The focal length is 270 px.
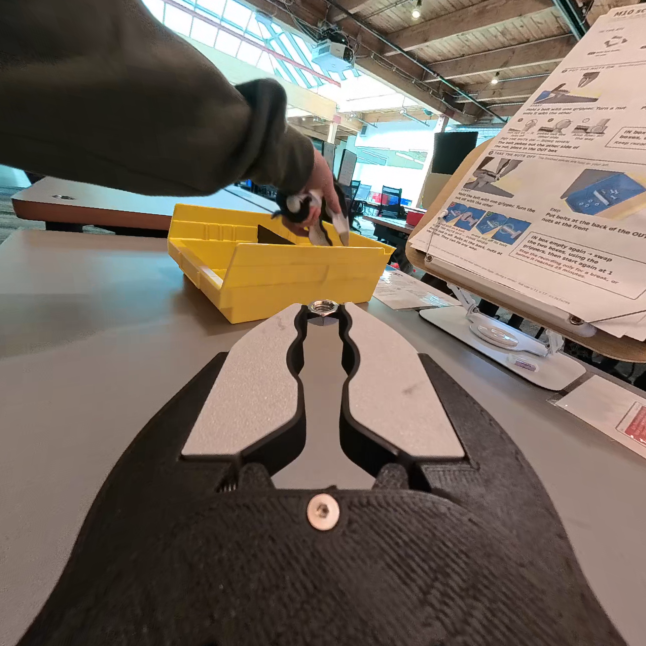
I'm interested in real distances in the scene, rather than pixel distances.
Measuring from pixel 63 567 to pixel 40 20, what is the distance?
316mm

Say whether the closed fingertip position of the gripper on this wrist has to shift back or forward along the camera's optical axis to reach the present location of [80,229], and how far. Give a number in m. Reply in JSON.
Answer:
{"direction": "forward", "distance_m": 0.379}

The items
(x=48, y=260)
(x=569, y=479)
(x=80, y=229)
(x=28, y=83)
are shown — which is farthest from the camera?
(x=80, y=229)

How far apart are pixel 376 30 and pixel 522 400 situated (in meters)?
6.67

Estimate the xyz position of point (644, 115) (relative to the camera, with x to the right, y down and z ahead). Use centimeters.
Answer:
(36.7, -23.7, 31.0)

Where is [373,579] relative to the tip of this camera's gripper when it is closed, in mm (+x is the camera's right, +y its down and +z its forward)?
(8, 48, -102)

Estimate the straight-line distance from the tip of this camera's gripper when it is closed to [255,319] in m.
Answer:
0.22

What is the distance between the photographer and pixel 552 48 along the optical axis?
157.55 inches

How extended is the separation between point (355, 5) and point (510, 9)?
2058 millimetres

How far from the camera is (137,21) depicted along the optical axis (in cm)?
20.8

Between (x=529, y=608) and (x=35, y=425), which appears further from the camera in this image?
(x=35, y=425)

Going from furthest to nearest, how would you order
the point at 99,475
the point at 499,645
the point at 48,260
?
1. the point at 48,260
2. the point at 99,475
3. the point at 499,645

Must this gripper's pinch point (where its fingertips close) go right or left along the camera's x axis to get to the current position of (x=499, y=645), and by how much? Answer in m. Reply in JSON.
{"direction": "right", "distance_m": 0.024}

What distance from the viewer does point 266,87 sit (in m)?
0.28

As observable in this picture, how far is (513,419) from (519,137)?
39.6 centimetres

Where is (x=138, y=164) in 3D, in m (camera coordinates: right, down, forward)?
(-0.169, -0.144, 0.247)

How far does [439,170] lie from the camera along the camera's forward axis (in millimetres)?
1756

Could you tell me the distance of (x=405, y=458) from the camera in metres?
0.06

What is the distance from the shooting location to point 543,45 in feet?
13.38

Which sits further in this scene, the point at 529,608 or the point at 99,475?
the point at 99,475

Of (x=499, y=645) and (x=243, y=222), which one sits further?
(x=243, y=222)

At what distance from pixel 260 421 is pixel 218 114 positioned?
0.30 meters

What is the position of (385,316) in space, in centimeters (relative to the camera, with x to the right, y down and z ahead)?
(10.3, -1.1, 45.2)

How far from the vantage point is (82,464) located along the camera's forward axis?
0.16m

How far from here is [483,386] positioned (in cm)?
32.5

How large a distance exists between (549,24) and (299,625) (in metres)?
6.31

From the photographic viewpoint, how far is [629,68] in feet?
1.13
